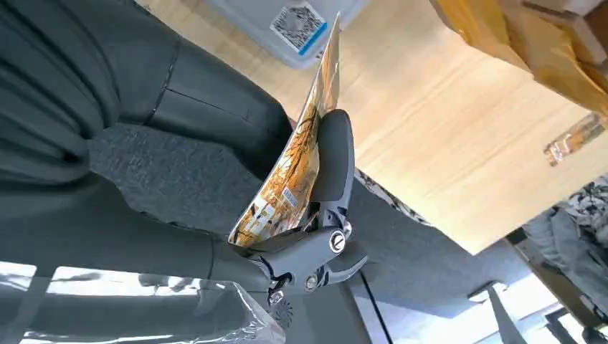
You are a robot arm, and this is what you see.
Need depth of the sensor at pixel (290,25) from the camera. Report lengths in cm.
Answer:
16.2 centimeters.
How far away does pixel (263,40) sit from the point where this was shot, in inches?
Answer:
6.5 inches.
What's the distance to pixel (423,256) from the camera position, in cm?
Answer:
231.0 centimeters.
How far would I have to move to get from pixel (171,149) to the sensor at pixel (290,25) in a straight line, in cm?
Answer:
105.2 centimeters.
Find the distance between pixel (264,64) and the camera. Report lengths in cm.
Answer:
20.3 centimeters.
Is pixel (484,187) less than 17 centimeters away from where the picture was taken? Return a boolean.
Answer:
False
